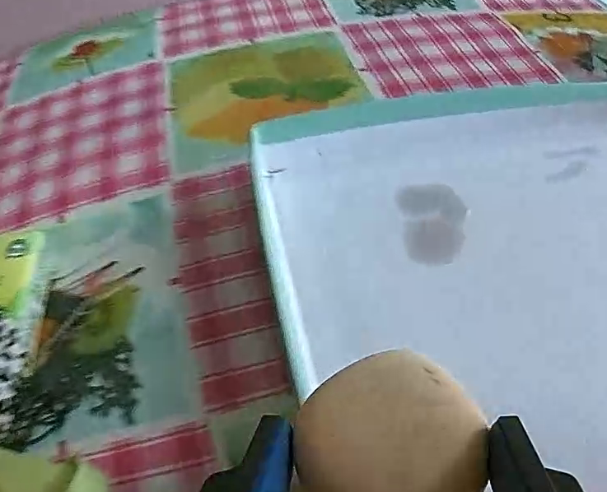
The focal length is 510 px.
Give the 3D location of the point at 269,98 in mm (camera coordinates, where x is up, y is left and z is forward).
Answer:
(85, 21, 285)

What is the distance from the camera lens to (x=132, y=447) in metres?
0.169

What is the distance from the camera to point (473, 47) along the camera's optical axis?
0.313 m

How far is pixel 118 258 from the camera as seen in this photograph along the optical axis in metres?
0.222

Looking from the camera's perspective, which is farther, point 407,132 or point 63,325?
point 407,132

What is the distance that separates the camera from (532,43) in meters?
0.317

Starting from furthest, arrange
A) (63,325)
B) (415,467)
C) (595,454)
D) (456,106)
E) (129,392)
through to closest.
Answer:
(456,106) > (63,325) > (129,392) > (595,454) > (415,467)

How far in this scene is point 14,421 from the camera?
0.580 ft

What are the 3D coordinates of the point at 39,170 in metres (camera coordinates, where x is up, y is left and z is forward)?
(0.047, 0.155, 0.265)

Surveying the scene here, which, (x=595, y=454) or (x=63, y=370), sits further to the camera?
(x=63, y=370)

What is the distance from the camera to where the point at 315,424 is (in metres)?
0.113

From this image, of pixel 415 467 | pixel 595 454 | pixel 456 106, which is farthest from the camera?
pixel 456 106

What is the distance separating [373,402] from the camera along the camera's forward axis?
114mm

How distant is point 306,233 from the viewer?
0.715 feet

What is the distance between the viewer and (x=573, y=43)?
0.318 metres

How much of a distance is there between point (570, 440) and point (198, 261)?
167 mm

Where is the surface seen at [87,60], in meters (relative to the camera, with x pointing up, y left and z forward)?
(0.139, 0.163, 0.334)

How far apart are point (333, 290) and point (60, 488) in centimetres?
12.9

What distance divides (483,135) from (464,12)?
16.5cm

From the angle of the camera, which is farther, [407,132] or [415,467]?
[407,132]

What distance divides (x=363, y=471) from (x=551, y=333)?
4.51 inches

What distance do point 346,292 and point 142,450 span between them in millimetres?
100

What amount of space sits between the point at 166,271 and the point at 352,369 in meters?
0.118
